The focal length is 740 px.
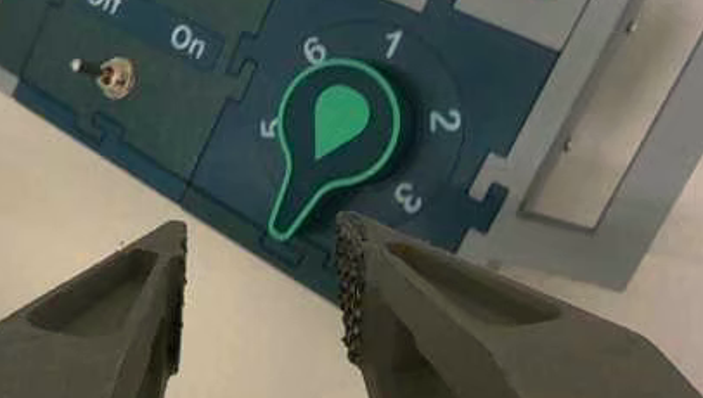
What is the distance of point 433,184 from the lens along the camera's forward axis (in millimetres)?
251

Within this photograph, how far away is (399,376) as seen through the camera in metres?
0.124

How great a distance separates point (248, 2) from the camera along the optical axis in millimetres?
269

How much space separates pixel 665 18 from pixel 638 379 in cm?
25.0

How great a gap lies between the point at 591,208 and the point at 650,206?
0.078 m

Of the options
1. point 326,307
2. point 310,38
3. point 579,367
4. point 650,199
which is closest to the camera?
point 579,367

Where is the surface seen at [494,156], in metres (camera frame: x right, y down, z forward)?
(0.044, -0.014, 0.246)

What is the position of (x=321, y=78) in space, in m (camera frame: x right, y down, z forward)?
(-0.010, -0.039, 0.240)

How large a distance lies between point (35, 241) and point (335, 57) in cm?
25.0

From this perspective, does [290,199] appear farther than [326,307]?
No

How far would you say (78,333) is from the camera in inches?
3.36

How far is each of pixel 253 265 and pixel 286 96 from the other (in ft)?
0.461

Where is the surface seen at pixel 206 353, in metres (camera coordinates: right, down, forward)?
(-0.073, 0.077, 0.374)

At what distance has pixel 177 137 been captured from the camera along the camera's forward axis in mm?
280

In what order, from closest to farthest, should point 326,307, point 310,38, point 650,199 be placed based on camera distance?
point 650,199 < point 310,38 < point 326,307

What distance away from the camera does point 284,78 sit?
0.266 m

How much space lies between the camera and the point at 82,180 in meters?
0.402

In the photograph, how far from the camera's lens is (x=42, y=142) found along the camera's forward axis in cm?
40.9

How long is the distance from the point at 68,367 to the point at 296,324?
28.3 centimetres

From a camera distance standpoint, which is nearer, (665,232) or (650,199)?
(650,199)

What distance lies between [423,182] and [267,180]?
56 mm

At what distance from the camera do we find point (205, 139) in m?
0.276

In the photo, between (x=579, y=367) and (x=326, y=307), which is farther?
(x=326, y=307)
